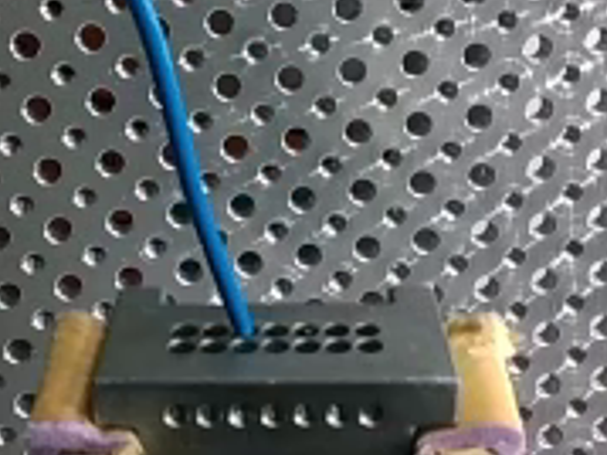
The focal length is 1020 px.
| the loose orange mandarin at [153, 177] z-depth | Not in the image. |
| camera-to-dark connector at [272, 341] distance | 10.7 cm. |
